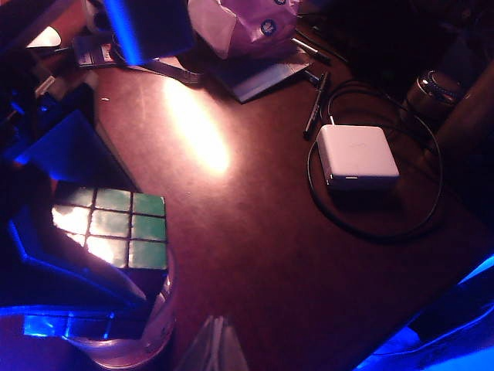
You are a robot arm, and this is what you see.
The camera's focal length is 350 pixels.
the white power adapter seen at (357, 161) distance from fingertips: 33.2 cm
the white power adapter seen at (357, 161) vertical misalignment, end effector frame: 10.4 cm down
